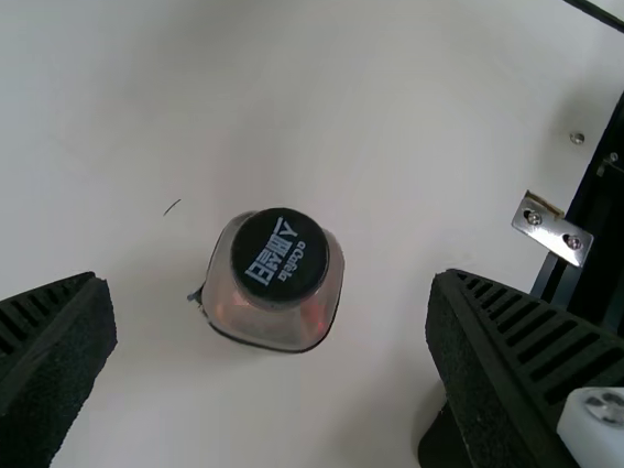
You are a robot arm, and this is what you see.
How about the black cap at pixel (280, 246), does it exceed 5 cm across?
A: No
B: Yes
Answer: A
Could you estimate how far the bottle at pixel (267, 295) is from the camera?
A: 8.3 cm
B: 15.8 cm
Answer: B
